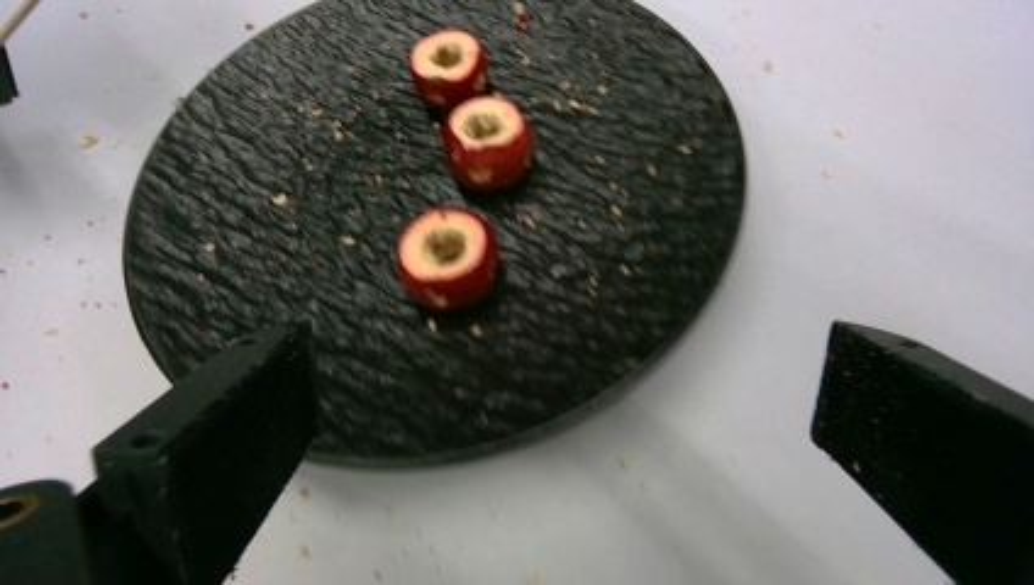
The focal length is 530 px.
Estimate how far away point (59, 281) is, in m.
0.201
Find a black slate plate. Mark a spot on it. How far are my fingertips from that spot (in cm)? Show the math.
Where the fingertips would meet: pixel (557, 323), depth ≈ 11.2 cm
Black slate plate: pixel (291, 174), depth ≈ 20.1 cm
Ahead = object depth - fingertip depth = 20.1 - 11.2 = 8.9 cm
Right of the fingertips ≈ -9.4 cm
Down from the fingertips ≈ -5.1 cm
Distance = sqrt(ahead^2 + right^2 + down^2) = sqrt(8.9^2 + (-9.4)^2 + (-5.1)^2) = 13.9 cm
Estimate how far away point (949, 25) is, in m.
0.216
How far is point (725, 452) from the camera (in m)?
0.150
